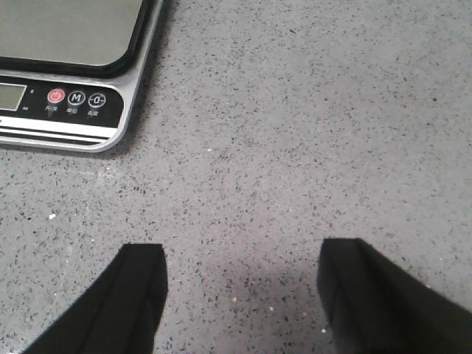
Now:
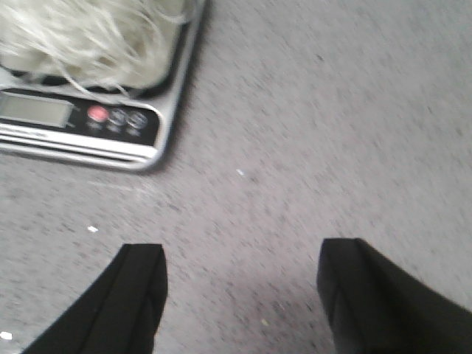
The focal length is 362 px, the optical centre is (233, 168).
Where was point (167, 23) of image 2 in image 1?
out of view
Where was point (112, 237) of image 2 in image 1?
[73, 223]
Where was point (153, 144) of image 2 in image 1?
[115, 125]
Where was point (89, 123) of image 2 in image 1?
[46, 106]
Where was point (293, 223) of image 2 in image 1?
[266, 200]
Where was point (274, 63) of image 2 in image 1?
[244, 38]
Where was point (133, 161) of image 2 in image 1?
[92, 143]
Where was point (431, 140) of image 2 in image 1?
[407, 109]
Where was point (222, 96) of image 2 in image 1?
[189, 74]
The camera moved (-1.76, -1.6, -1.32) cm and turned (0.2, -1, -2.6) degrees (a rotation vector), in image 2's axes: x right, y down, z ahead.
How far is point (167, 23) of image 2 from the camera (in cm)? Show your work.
Same point in image 1: out of view, so can't triangulate
Depth ≈ 29.7 cm
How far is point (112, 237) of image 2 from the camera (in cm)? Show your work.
Same point in image 1: (73, 223)
Lens distortion: small
Without the rotation = (73, 223) rotated by (-0.2, 1, 2.6) degrees = (78, 217)
Parallax in x = 78 - 112 = -34 px
Pixels from centre = 78 - 233 = -155 px
Depth = (focal length * move right - pixels from centre * move ahead) / parallax = (362 * (-1.76) - (-155) * (-1.32)) / (-34) = (-637.12 - 204.6) / (-34) = -841.72 / (-34) = 24.8 cm
